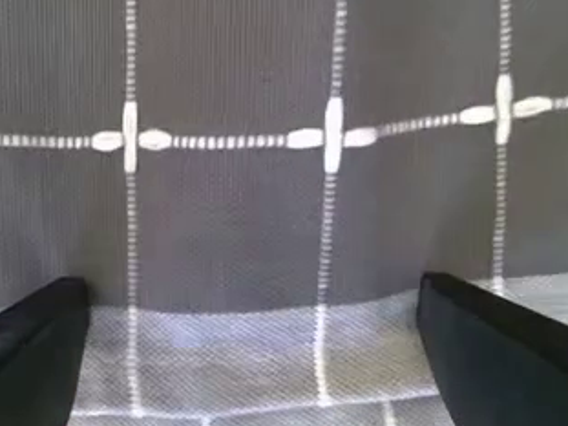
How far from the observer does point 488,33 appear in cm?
10.4

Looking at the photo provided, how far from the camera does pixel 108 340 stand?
10.5 centimetres

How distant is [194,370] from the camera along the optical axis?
10.7 cm

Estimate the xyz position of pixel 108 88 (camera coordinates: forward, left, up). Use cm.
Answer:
(9.6, 2.9, 2.1)

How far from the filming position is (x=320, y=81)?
10.0 centimetres

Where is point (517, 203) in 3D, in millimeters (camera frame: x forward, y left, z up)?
(112, -41, 2)

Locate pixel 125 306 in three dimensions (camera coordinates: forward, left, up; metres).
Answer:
(0.106, 0.029, -0.017)

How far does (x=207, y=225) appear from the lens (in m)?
0.10

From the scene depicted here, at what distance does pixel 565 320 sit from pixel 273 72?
0.234 ft

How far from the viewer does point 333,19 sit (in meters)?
0.10

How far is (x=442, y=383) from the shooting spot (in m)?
0.10

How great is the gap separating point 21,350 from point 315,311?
0.05 m

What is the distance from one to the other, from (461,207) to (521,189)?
1.1 cm

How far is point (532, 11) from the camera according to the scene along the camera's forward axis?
4.09 inches

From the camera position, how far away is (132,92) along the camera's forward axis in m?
0.10

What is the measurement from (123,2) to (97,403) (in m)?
0.07

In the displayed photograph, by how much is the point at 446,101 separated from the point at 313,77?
2.4 cm

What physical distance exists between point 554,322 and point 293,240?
0.04 meters
